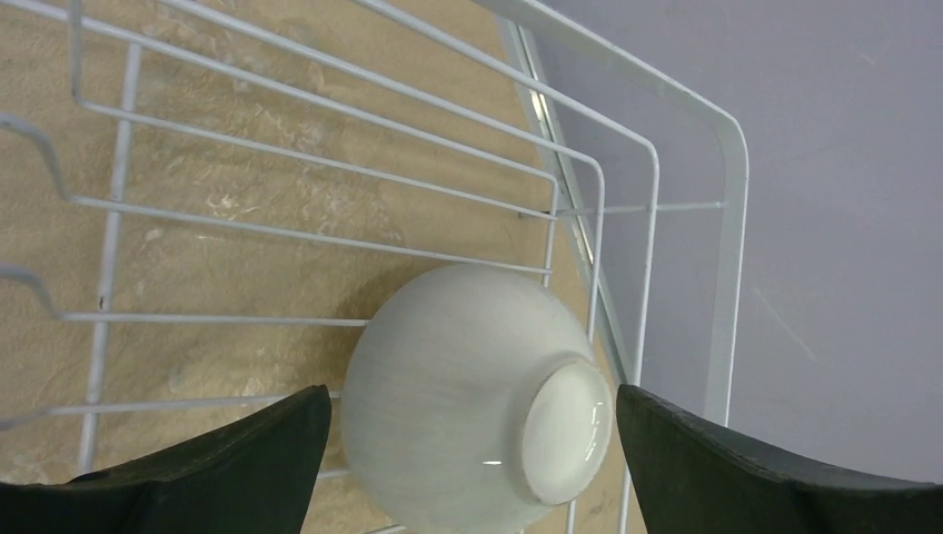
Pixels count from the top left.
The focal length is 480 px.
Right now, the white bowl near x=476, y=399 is 9 mm from the gripper tips.
